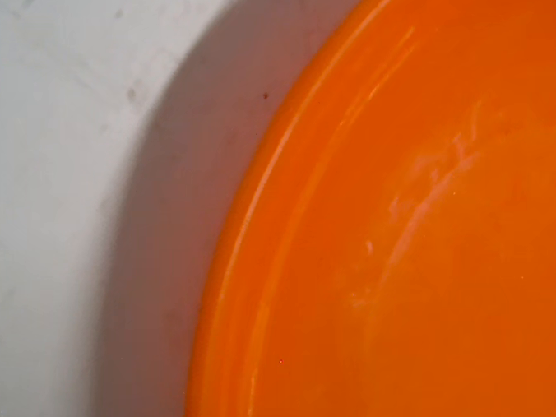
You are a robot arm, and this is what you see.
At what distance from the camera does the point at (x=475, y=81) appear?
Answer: That's 96 mm.
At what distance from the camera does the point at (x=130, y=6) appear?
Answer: That's 76 mm.
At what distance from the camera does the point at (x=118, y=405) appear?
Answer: That's 86 mm.
